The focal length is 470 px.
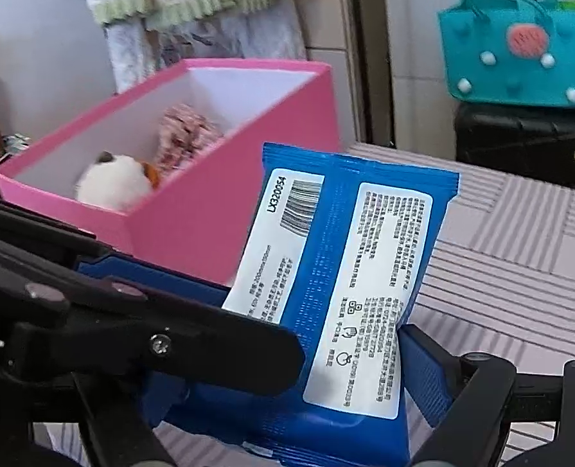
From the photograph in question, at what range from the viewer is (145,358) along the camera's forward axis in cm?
9.2

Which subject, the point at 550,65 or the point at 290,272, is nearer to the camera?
the point at 290,272

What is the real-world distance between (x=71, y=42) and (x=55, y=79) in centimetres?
14.2

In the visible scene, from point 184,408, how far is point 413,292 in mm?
78

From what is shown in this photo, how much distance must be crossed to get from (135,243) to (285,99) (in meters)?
0.187

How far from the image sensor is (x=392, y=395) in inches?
4.99

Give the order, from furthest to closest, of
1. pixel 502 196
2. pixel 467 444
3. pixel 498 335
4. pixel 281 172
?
pixel 502 196 → pixel 498 335 → pixel 281 172 → pixel 467 444

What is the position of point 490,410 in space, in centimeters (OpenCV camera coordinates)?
(3.5, 3.1, 7.4)

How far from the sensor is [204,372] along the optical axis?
102 millimetres

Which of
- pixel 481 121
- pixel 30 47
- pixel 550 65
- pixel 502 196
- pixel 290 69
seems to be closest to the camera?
pixel 502 196

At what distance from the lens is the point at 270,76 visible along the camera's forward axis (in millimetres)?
504

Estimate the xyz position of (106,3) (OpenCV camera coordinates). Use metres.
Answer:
(-0.381, -0.483, 0.877)

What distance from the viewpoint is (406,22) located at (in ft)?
3.448

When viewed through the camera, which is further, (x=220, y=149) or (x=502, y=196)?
(x=502, y=196)

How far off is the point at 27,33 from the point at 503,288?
153.9 centimetres

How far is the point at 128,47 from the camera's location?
100.1 centimetres

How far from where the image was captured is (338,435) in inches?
4.76

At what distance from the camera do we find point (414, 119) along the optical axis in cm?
119.4

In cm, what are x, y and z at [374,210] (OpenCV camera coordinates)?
(3.0, -0.8, 16.6)

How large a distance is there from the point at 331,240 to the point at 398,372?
0.171ft

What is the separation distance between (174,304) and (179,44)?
161.2cm

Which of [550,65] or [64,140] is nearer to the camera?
[64,140]

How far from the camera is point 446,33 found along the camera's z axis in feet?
2.779
